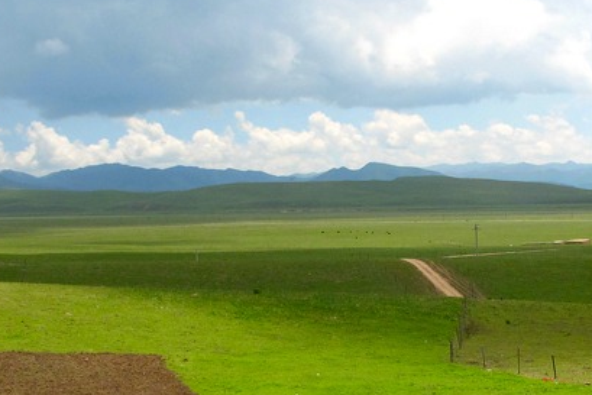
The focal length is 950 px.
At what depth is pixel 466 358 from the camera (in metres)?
56.1

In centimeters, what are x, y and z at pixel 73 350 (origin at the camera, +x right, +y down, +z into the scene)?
(-1208, 849, 5359)

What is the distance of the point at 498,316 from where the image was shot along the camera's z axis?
71.4 meters

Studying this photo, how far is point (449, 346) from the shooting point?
5876 cm

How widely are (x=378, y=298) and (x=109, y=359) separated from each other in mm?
27163

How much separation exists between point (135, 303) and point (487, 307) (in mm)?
27380

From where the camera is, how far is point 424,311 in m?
69.1

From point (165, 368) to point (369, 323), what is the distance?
18826 millimetres

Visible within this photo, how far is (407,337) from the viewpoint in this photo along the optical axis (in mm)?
60895

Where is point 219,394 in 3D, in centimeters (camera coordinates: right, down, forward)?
(-346, 905, 4376)

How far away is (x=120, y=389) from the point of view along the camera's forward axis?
4466cm

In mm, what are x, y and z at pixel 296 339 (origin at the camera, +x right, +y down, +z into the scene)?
(36, 8880, 59093)

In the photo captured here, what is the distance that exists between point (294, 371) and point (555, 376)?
13325 mm

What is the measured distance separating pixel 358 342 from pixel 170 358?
12.9 metres

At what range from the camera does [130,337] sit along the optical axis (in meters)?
56.8

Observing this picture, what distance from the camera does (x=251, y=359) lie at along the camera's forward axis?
52061 millimetres

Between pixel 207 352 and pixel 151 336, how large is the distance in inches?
198

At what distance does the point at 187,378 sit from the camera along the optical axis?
47199 mm
